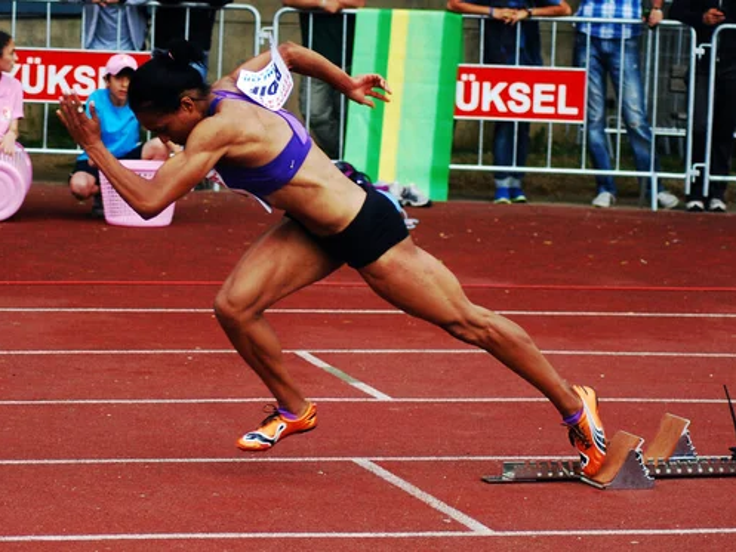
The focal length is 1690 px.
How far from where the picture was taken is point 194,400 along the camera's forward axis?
8.27 meters

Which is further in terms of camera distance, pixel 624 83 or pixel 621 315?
pixel 624 83

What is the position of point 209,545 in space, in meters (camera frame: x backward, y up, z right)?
(-5.77, -0.92, -0.54)

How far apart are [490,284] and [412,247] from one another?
5.18 m

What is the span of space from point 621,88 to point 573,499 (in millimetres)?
9313

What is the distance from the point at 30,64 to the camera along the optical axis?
1505cm

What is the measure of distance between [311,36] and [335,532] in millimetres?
10020

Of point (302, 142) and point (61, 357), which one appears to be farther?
point (61, 357)

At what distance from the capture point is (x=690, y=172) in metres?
15.8

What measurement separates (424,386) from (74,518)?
2.98 m

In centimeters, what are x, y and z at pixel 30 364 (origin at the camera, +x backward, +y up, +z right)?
(-903, -47, -180)

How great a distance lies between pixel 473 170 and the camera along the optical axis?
17273mm

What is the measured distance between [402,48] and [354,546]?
10.0 m

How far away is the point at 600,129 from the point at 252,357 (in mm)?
9188

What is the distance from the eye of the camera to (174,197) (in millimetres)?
6327

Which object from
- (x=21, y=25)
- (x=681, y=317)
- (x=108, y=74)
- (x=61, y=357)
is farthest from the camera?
(x=21, y=25)

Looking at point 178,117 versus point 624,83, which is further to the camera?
point 624,83

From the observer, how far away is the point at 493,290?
1163 centimetres

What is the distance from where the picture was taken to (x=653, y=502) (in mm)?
6585

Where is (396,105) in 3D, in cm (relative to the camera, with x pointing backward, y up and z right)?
(-1537, 155, 26)

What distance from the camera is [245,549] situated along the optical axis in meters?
5.73

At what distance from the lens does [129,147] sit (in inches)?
540

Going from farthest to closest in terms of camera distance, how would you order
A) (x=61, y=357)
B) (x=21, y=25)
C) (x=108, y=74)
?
(x=21, y=25) → (x=108, y=74) → (x=61, y=357)
